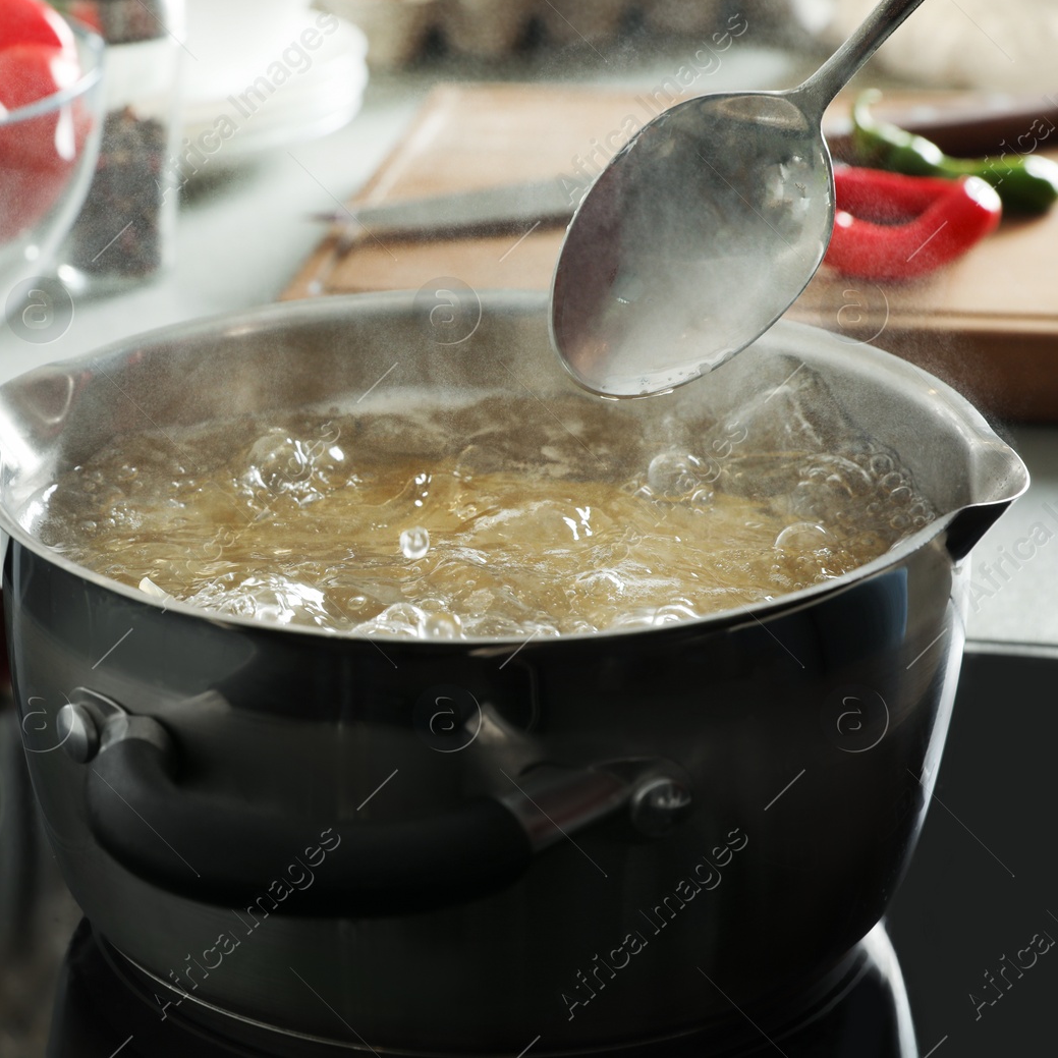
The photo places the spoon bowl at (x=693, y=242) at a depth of 50.1 cm.
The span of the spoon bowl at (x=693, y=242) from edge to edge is 4.8 cm.
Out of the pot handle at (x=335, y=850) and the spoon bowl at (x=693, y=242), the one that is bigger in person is the pot handle.
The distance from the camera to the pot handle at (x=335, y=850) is 38.9 cm.
